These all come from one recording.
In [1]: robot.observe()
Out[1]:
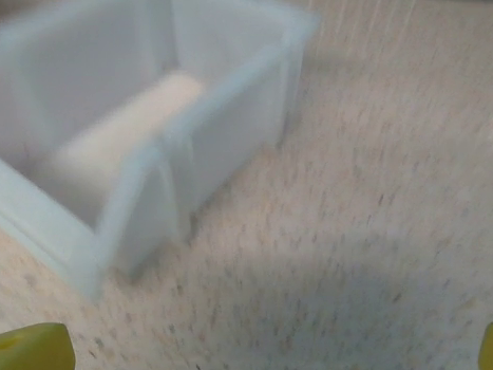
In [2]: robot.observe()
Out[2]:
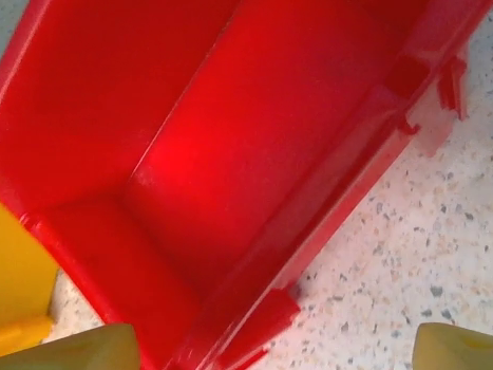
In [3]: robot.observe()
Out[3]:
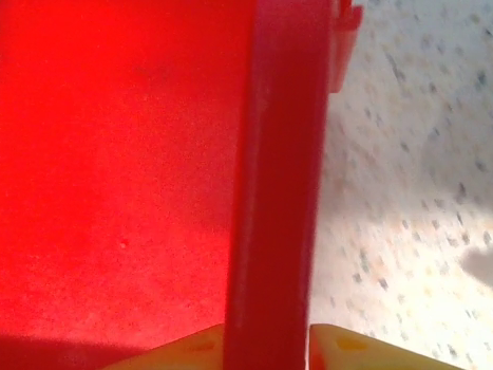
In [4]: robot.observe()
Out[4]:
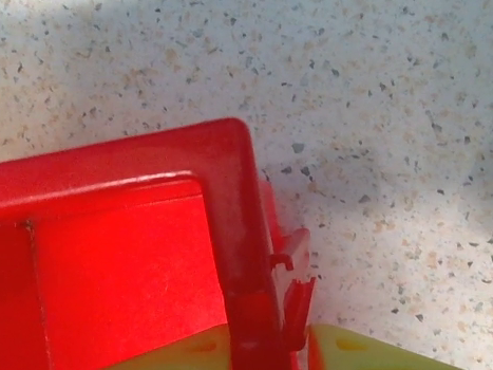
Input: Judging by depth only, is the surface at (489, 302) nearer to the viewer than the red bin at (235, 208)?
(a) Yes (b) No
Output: b
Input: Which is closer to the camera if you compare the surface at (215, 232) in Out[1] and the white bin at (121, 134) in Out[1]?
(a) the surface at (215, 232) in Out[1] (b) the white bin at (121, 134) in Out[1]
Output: a
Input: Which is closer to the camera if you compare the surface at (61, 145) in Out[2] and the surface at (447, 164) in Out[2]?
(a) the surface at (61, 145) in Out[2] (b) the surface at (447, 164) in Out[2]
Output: b
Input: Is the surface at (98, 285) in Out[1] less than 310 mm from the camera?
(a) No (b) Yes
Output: b
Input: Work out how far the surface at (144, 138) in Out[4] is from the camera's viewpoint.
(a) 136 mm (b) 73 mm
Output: b
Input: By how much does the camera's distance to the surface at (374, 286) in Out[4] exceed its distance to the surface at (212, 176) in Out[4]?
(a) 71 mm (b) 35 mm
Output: a
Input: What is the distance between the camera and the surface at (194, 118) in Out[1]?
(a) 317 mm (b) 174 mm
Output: b
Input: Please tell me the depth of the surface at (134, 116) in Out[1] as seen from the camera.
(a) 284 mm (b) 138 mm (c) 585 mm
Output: a
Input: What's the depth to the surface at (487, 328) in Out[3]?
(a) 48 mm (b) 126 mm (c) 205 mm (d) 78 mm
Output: b
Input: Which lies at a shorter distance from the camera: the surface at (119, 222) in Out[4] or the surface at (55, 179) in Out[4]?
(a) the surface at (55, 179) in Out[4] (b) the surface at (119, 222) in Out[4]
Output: a
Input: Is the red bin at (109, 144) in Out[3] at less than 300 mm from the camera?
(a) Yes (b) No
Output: a
